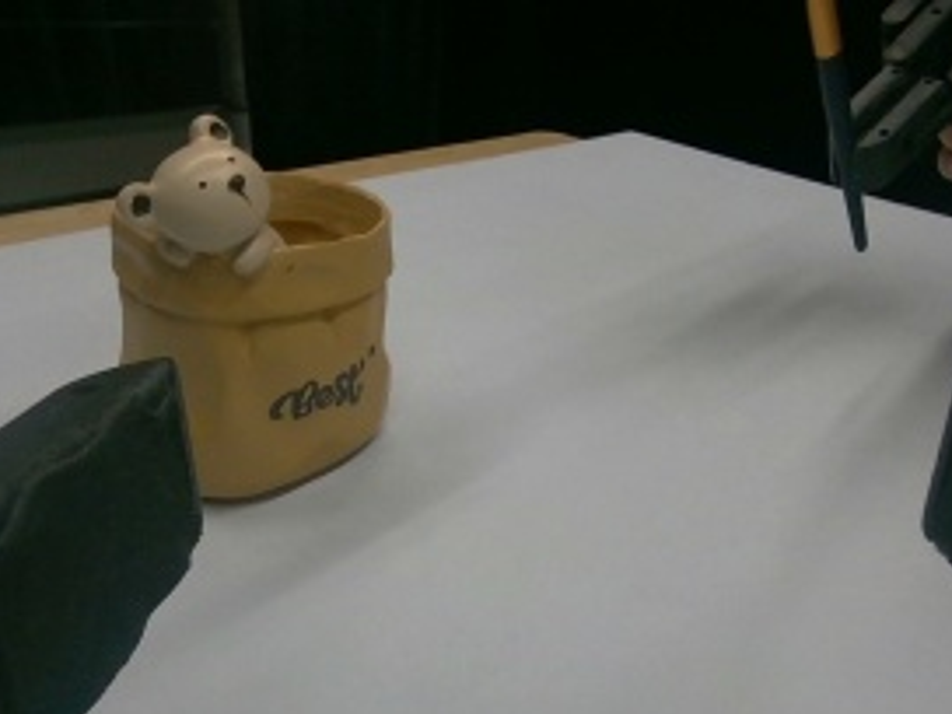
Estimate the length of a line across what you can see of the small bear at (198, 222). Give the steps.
Real size ≈ 3.1 cm
Opposite edges: (163, 258), (255, 166)
Apparent size = √((255 - 163)² + (258 - 166)²) = 130 px
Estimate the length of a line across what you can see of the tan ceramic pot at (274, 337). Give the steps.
Real size ≈ 7.4 cm
Opposite edges: (123, 352), (384, 323)
Apparent size = √((384 - 123)² + (352 - 323)²) = 263 px
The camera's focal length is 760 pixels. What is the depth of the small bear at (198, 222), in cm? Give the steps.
Depth = focal length · real size / apparent size = 760 · 3.1 / 130 = 18.1 cm
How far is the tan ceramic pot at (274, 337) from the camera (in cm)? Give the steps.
Depth = focal length · real size / apparent size = 760 · 7.4 / 263 = 21.4 cm
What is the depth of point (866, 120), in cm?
28.3
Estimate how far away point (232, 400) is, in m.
0.208
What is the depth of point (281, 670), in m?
0.179
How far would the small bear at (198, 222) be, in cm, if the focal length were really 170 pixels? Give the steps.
Depth = focal length · real size / apparent size = 170 · 3.1 / 130 = 4.1 cm
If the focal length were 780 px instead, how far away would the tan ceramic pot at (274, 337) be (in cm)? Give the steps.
Depth = focal length · real size / apparent size = 780 · 7.4 / 263 = 21.9 cm
